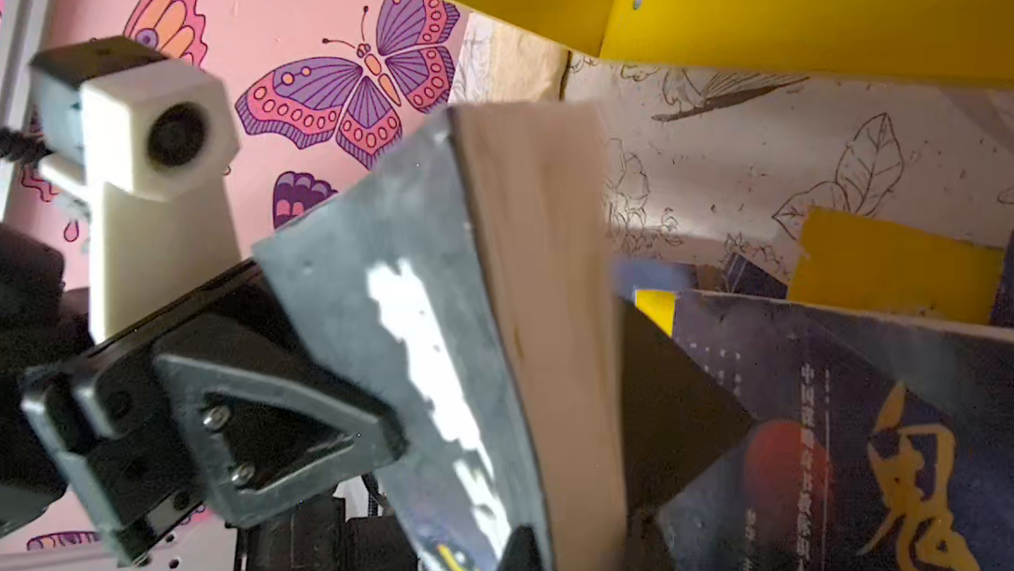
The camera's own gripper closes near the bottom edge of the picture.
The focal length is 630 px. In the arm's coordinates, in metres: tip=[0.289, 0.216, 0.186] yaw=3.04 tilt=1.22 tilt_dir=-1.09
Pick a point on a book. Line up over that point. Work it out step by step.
Book: at (897, 563)
Where the gripper would land: (940, 540)
Gap right in the image ~ -0.014 m
Gap up in the image ~ -0.005 m
Image right, in the arm's axes = (cos(yaw), sin(yaw)) = (cos(3.04), sin(3.04)) = (-0.995, 0.101)
Image up, in the arm's axes = (-sin(yaw), cos(yaw)) = (-0.101, -0.995)
Move = gap right * image right + gap up * image up = -0.014 * (-0.995, 0.101) + (-0.005) * (-0.101, -0.995) = (0.014, 0.004) m
Target = tip + move = (0.289, 0.216) + (0.014, 0.004) = (0.303, 0.220) m
Length of the move = sqrt(0.014**2 + 0.004**2) = 0.015 m
Already lined up (within 0.02 m)? 0.015 < 0.02, so yes
